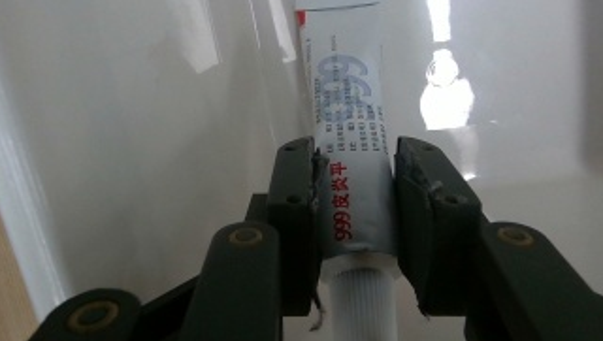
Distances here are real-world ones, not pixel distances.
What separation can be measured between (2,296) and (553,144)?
11.02 inches

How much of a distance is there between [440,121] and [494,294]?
0.397ft

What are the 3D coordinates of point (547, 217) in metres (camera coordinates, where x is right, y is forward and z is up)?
(0.111, 0.179, -0.021)

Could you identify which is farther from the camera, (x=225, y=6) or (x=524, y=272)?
(x=225, y=6)

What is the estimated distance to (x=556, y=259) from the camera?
0.06 m

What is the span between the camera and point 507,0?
0.16 metres

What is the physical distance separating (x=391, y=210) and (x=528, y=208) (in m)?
0.12

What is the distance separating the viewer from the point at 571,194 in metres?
0.17

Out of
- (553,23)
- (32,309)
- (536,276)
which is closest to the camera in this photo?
(536,276)

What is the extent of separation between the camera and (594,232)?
178mm

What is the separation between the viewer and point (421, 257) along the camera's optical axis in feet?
0.26

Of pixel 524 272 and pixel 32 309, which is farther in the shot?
pixel 32 309

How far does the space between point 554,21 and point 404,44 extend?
0.06m

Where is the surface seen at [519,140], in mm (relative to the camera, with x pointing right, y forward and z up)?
(95, 172, 13)

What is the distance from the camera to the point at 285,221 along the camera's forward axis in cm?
7.5

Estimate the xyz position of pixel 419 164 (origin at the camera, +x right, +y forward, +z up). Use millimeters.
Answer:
(25, 85, 1)

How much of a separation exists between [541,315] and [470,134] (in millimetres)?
132

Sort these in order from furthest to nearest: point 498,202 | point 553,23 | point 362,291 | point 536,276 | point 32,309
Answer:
point 32,309, point 498,202, point 553,23, point 362,291, point 536,276

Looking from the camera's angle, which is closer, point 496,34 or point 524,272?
point 524,272

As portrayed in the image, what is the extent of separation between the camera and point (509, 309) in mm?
58

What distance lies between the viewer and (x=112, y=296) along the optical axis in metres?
0.06

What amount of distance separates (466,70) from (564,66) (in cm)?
4.0

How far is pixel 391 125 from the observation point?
17.6 centimetres
